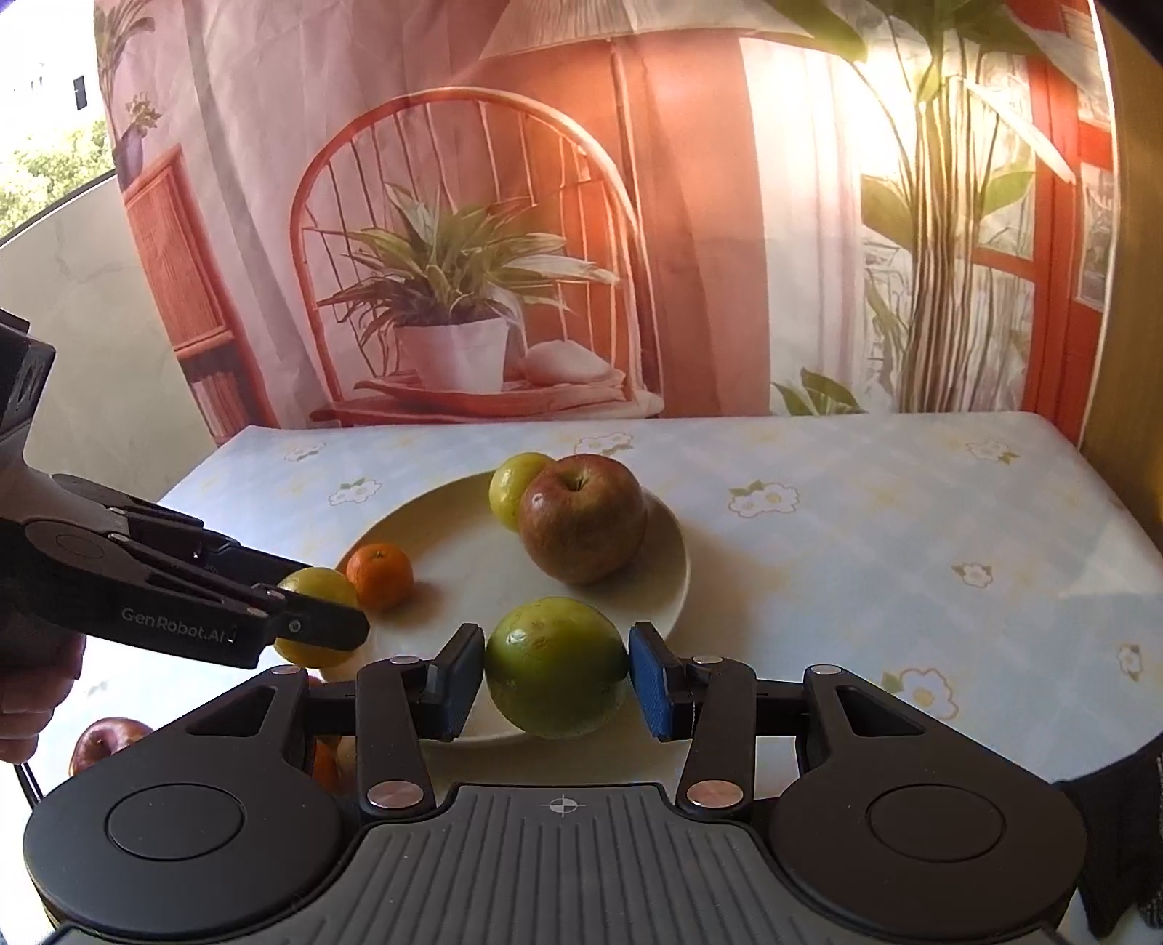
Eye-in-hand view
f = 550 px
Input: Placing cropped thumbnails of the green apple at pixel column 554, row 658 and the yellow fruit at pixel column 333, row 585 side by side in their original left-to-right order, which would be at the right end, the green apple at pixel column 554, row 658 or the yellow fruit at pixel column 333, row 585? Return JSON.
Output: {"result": "the green apple"}
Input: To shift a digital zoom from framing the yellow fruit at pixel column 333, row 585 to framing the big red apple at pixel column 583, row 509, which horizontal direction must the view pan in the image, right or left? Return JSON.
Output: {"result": "right"}
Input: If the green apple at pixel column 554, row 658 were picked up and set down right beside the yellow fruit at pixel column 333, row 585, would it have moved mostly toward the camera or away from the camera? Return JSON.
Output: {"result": "away from the camera"}
